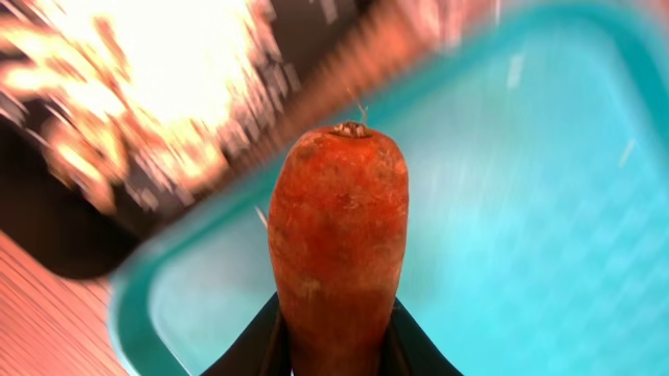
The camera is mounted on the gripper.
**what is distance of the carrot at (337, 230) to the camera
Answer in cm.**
Approximately 6.5 centimetres.

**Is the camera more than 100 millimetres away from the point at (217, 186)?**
Yes.

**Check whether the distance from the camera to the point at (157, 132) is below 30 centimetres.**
Yes.

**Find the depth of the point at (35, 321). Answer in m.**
0.192 metres, roughly.

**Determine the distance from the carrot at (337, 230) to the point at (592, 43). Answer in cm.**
Approximately 16.7 centimetres.

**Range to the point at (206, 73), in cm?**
Close to 15.9 centimetres.

